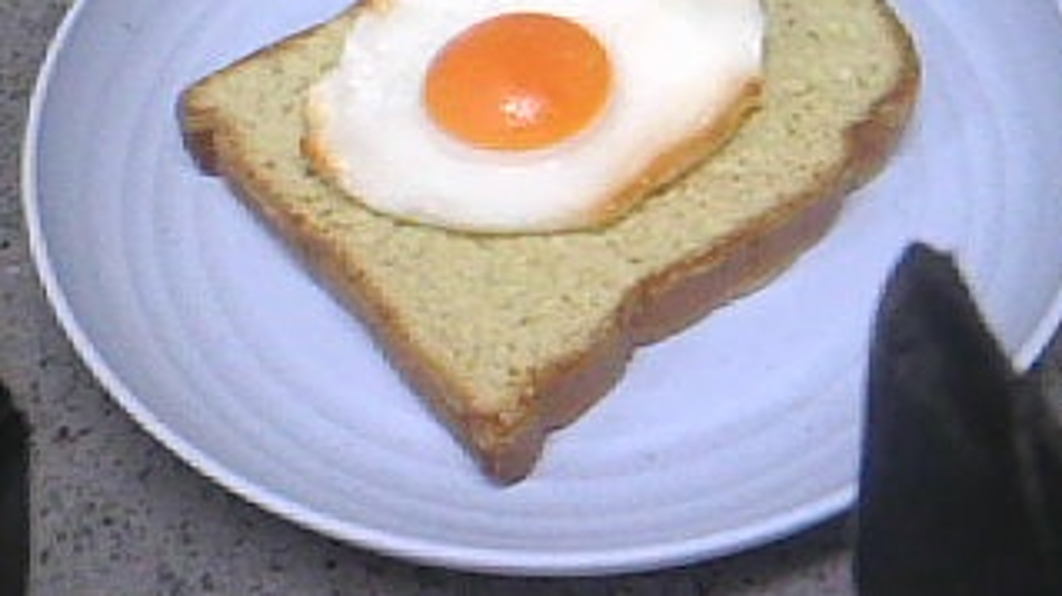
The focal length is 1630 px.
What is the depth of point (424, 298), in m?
0.318
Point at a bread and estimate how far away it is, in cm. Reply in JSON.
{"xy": [514, 331], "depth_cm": 31.1}
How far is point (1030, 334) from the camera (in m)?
0.297
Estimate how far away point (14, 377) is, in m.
0.340
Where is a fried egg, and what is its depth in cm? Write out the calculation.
Position in the image: (527, 74)
Opposite edges: (331, 69), (760, 69)
Size in pixels = 760 - 331 = 429 px
True size ≈ 9.2 cm
Depth = focal length · true size / size in pixels = 1630 · 9.2 / 429 = 35.0 cm
